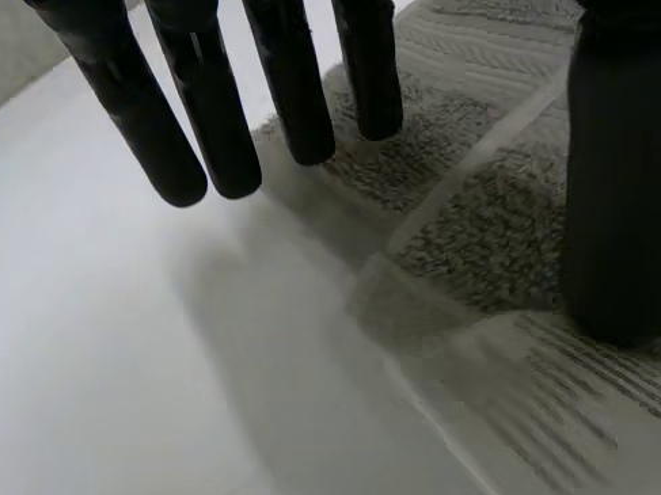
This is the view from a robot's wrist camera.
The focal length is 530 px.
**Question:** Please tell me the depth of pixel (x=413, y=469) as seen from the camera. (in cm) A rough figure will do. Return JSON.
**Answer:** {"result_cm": 11}

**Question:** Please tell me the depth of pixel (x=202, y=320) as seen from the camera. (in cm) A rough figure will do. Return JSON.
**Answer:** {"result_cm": 17}

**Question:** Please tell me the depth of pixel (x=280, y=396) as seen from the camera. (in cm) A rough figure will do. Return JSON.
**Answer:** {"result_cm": 14}

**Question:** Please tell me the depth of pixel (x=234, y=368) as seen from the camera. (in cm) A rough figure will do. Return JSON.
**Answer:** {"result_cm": 15}

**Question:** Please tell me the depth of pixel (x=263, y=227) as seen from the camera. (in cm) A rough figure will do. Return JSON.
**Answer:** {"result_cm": 19}

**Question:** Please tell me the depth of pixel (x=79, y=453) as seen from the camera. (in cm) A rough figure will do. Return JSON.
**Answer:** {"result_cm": 16}

